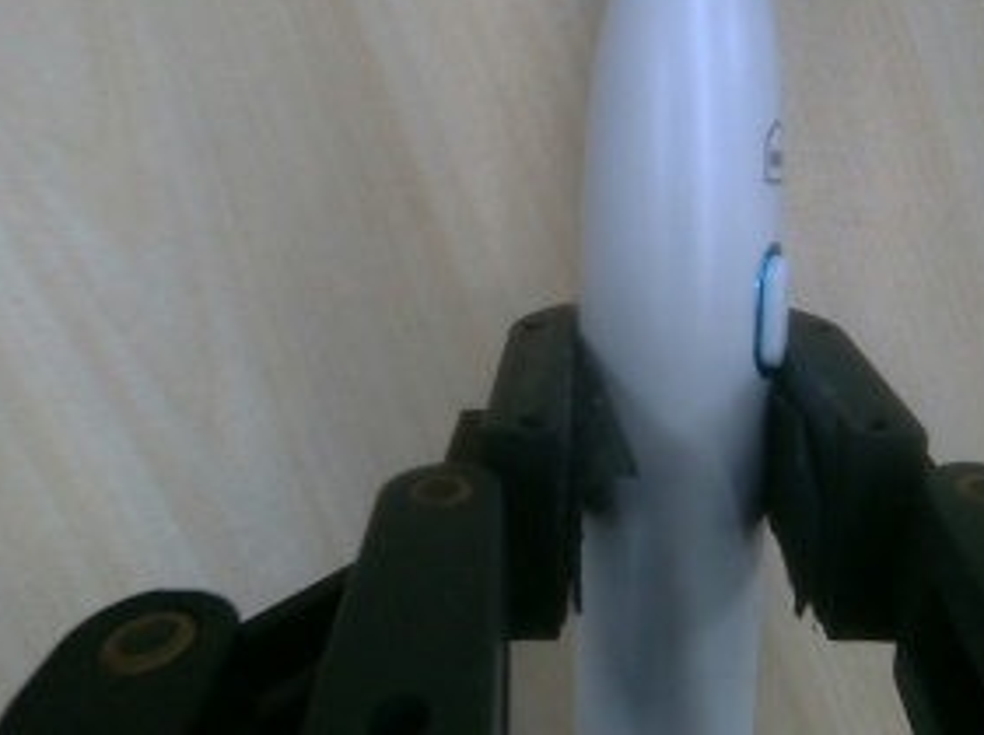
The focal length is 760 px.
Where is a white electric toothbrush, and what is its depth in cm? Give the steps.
Location: (684, 313)
Endpoints: (579, 314), (786, 314)
Apparent size = 786 - 579 = 207 px
Real size ≈ 2.4 cm
Distance = focal length · real size / apparent size = 760 · 2.4 / 207 = 8.8 cm
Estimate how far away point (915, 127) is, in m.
0.124
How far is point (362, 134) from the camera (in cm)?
12.0
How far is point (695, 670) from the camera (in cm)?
8.8
